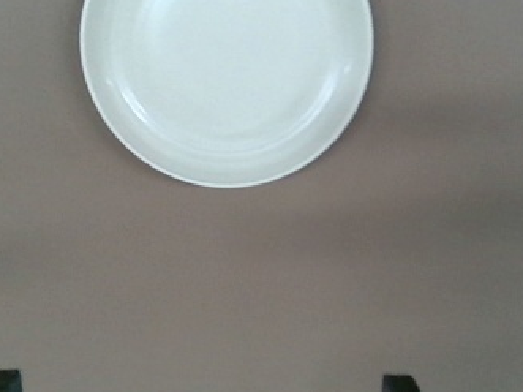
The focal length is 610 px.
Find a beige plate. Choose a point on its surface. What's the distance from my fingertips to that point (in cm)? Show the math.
Where the fingertips would meet: pixel (207, 387), depth ≈ 16.4 cm
Beige plate: pixel (228, 40), depth ≈ 43.5 cm
Ahead = object depth - fingertip depth = 43.5 - 16.4 = 27.1 cm
Right of the fingertips ≈ -0.3 cm
Down from the fingertips ≈ -14.8 cm
Distance = √(ahead² + right² + down²) = √(27.1² + (-0.3)² + (-14.8)²) = 30.9 cm
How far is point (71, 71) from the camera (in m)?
0.444
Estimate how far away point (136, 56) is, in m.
0.433
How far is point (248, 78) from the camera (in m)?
0.442
